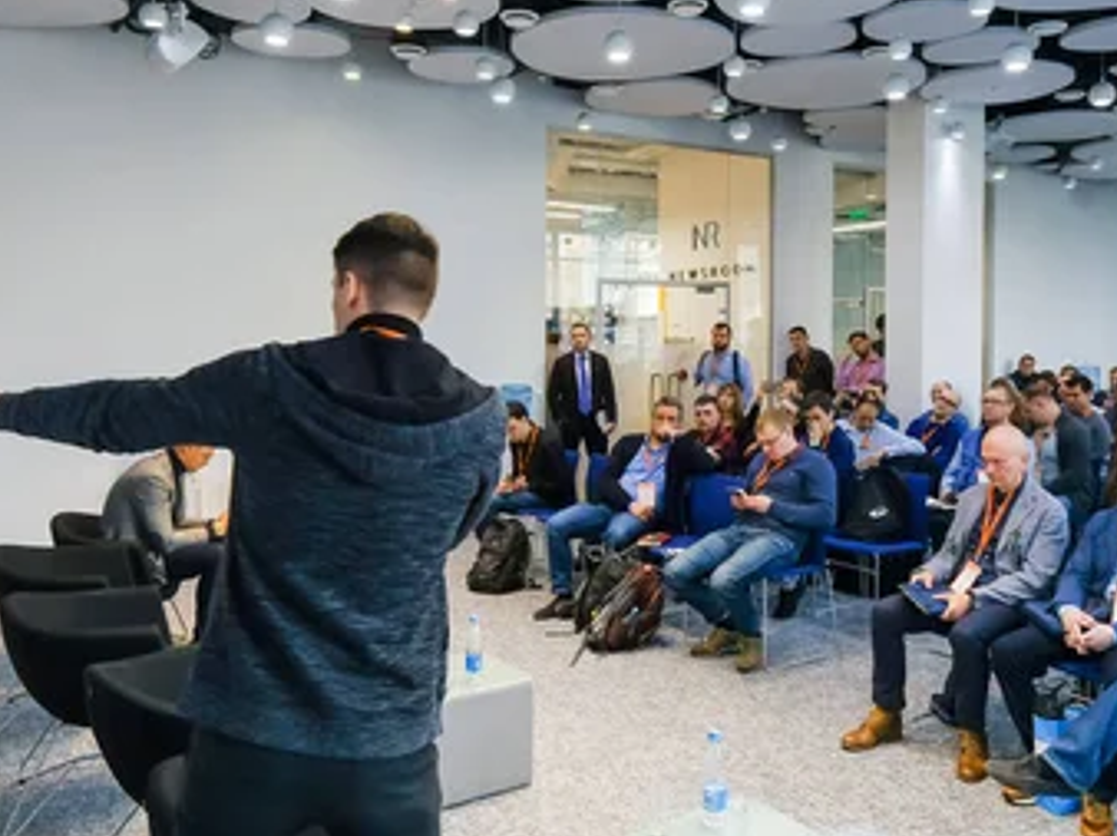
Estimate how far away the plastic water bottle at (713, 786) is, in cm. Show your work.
Edge pixels: (715, 729), (715, 830)
True size ≈ 24.5 cm
Apparent size = 830 - 729 = 101 px
Focal length ≈ 1180 px
Depth = focal length × true size / apparent size = 1180 × 24.5 / 101 = 286.2 cm
